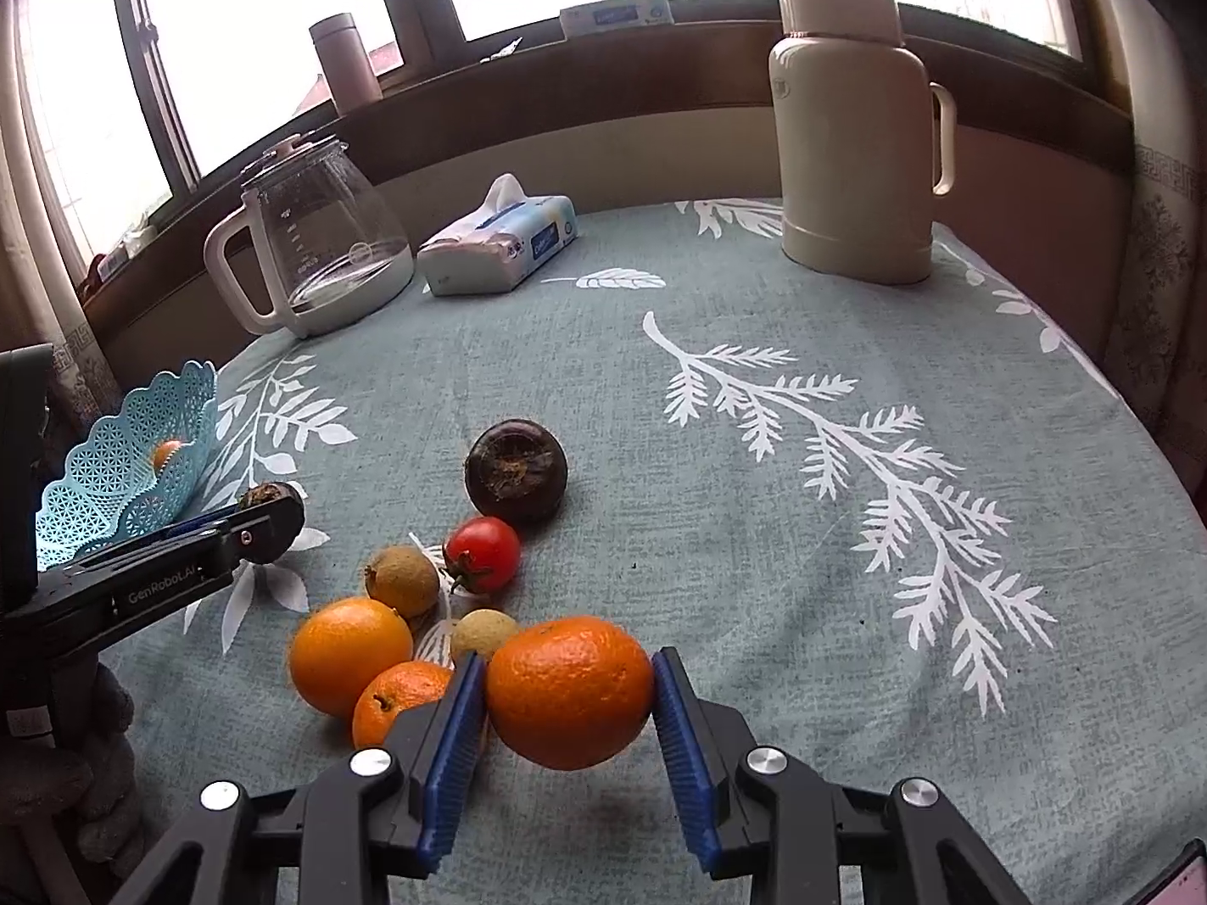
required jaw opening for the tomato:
27mm
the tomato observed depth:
180mm
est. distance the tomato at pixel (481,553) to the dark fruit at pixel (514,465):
42mm
